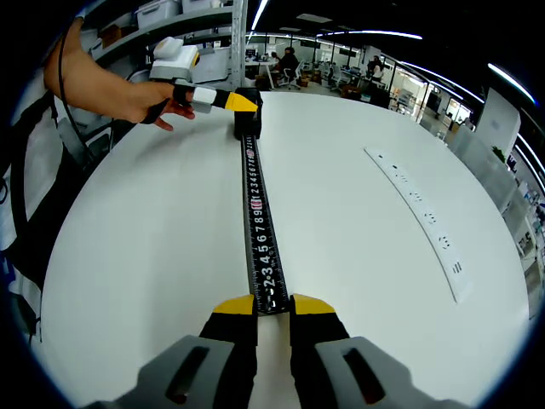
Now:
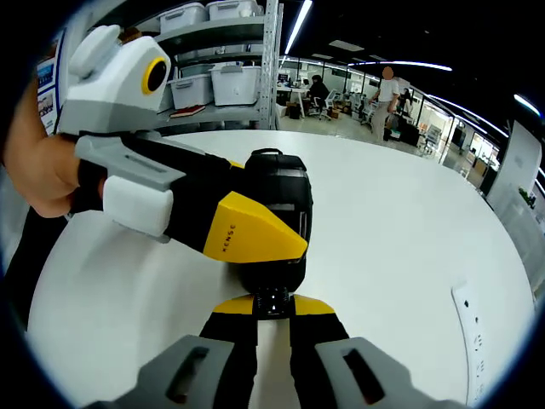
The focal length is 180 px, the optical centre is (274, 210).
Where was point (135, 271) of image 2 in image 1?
[176, 147]
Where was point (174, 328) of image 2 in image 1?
[202, 154]
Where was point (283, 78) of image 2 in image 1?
[251, 53]
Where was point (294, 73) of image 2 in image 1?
[261, 47]
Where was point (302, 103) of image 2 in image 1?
[271, 75]
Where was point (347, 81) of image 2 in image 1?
[317, 51]
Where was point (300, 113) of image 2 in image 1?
[269, 85]
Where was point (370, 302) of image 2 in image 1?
[297, 140]
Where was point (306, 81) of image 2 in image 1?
[274, 54]
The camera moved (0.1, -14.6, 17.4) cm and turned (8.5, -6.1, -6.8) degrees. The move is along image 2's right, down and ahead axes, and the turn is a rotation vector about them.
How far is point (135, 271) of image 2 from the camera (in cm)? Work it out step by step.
In image 1: (176, 147)
Lens distortion: too large to triangulate
Estimated depth ≈ 12.7 cm
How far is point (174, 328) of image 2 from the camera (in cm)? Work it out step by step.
In image 1: (202, 154)
Lens distortion: too large to triangulate
Estimated depth ≈ 9.7 cm
